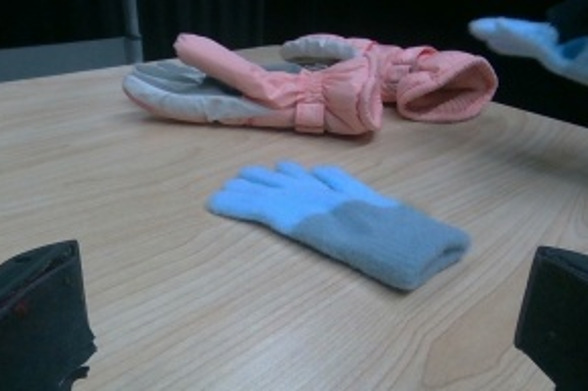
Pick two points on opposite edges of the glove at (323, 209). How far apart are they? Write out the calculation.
True span ≈ 13.2 cm
Edges: (239, 175), (452, 263)
Span in pixels = √((452 - 239)² + (263 - 175)²) = 230 px
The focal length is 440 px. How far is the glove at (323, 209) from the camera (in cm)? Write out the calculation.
Depth = focal length · true span / span in pixels = 440 · 13.2 / 230 = 25.3 cm
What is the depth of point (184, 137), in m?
0.339
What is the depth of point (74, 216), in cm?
24.1
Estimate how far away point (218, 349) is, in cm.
16.8
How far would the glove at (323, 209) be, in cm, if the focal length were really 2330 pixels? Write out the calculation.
Depth = focal length · true span / span in pixels = 2330 · 13.2 / 230 = 133.7 cm
